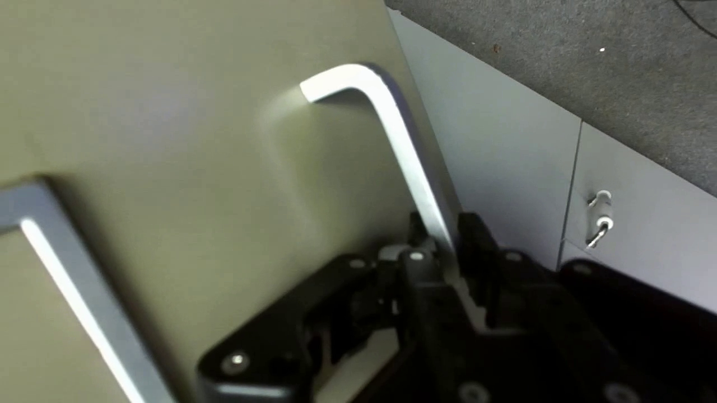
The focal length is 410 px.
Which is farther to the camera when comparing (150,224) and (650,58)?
(650,58)

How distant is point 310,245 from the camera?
151mm

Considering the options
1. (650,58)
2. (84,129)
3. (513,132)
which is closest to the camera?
(84,129)

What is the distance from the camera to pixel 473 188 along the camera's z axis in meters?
0.550

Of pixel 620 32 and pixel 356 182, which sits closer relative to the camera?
pixel 356 182

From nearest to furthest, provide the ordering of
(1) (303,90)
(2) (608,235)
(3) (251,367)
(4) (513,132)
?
1. (3) (251,367)
2. (1) (303,90)
3. (2) (608,235)
4. (4) (513,132)

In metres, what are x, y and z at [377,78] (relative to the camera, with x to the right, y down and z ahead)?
(0.006, -0.042, 0.140)

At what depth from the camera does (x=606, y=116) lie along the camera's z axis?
115.8cm

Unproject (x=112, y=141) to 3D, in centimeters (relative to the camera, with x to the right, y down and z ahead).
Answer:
(-7.0, -1.7, 11.6)

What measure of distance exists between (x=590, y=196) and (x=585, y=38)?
63.3 centimetres

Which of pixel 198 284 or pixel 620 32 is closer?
pixel 198 284

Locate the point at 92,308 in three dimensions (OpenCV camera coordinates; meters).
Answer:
(-0.070, 0.028, 0.107)

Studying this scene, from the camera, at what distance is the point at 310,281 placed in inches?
4.40

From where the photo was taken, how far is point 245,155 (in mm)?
139

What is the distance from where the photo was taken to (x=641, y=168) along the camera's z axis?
0.894m

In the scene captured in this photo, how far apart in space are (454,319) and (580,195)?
689mm

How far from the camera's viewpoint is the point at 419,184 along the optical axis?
0.487ft

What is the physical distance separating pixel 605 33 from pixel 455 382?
1.279 meters

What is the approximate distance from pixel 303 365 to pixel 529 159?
69.5 centimetres

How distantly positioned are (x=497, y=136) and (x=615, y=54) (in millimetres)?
635

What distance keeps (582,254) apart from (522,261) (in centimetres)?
48.8

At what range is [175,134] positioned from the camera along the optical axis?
126mm

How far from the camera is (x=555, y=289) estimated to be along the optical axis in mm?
103
